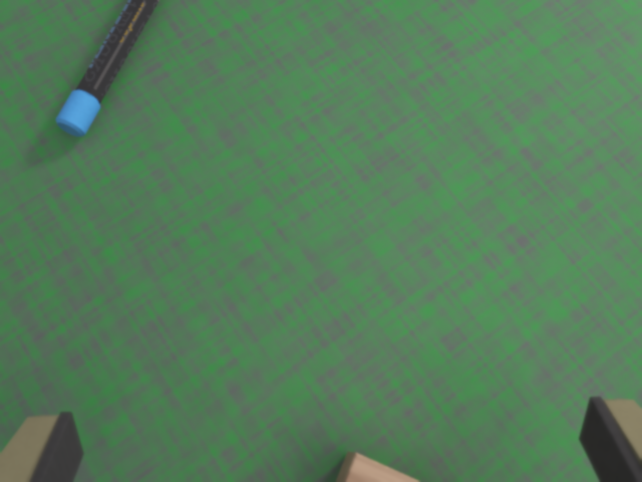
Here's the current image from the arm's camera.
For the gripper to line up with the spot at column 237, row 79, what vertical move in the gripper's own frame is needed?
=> Moving 4.1cm up aligns it.
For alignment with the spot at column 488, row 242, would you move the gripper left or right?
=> Right for the spot at column 488, row 242.
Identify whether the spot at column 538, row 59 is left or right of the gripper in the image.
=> The spot at column 538, row 59? right.
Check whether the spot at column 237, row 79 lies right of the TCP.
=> no
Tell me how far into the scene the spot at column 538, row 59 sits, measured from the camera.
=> The depth is 22.0cm.
